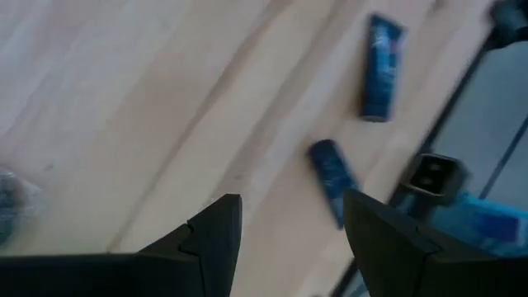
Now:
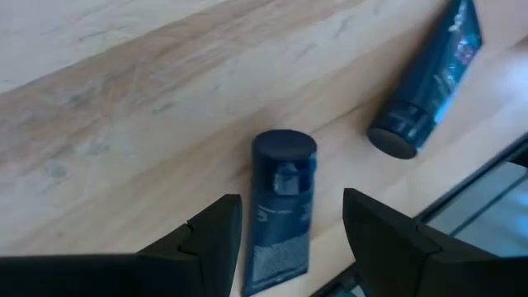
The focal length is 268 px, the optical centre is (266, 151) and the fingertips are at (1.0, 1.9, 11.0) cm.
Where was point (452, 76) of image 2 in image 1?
[389, 66]
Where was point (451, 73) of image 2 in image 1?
[387, 66]
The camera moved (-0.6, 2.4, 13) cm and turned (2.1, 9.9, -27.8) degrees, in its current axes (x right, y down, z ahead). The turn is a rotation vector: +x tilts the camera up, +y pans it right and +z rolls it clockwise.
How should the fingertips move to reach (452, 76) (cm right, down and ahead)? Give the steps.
Match in image 1: (389, 66)
Lens distortion: small
With the camera's turn undone = (389, 66) rotated by (-2.1, -9.9, 27.8) degrees = (358, 133)
Shift in x = 358 - 452 = -94 px
Pixels from centre = 358 - 266 = 92 px
Depth = (focal length · move right - pixels from centre · move ahead) / shift = (268 · (-0.6) - 92 · 13) / (-94) = (-160.8 - 1196) / (-94) = -1356.8 / (-94) = 14.4 cm
Right of the camera = (x - centre x) · depth / focal length = (452 - 266) · 14.4 / 268 = 10.0 cm
Down from the camera = (y - centre y) · depth / focal length = (76 - 151) · 14.4 / 268 = -4.0 cm
From the fingertips = (right, down, depth) - fingertips = (10.0, -4.0, 14.4) - (1.0, 1.9, 11.0) = (9.0, -5.9, 3.4) cm
Between the fingers? no
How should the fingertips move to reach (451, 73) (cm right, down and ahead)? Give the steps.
Match in image 1: (387, 66)
Lens distortion: small
With the camera's turn undone = (387, 66) rotated by (-2.1, -9.9, 27.8) degrees = (357, 132)
Shift in x = 357 - 451 = -94 px
Pixels from centre = 357 - 266 = 91 px
Depth = (focal length · move right - pixels from centre · move ahead) / shift = (268 · (-0.6) - 91 · 13) / (-94) = (-160.8 - 1183) / (-94) = -1343.8 / (-94) = 14.3 cm
Right of the camera = (x - centre x) · depth / focal length = (451 - 266) · 14.3 / 268 = 9.9 cm
Down from the camera = (y - centre y) · depth / focal length = (73 - 151) · 14.3 / 268 = -4.2 cm
From the fingertips = (right, down, depth) - fingertips = (9.9, -4.2, 14.3) - (1.0, 1.9, 11.0) = (8.9, -6.1, 3.3) cm
Between the fingers? no
